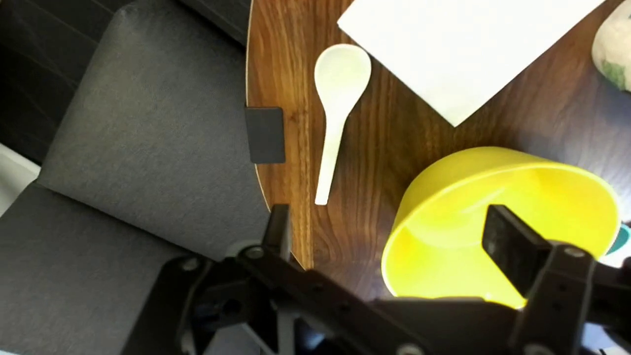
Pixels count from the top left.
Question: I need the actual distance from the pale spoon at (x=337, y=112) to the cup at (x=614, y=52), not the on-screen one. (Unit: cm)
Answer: Straight line: 17.9 cm.

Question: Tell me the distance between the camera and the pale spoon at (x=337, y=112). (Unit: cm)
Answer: Estimated at 26.2 cm.

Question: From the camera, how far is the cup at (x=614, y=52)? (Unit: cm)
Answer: It's about 22.8 cm away.

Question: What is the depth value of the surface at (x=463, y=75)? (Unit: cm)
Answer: The depth is 25.7 cm.

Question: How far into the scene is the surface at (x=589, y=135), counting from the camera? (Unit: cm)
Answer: Roughly 29.5 cm.

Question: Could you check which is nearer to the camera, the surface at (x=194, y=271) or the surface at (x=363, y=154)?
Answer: Looks like the surface at (x=194, y=271).

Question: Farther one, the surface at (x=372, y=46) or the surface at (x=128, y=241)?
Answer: I'd go with the surface at (x=128, y=241).

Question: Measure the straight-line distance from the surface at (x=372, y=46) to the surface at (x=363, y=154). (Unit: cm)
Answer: They're about 8.7 cm apart.

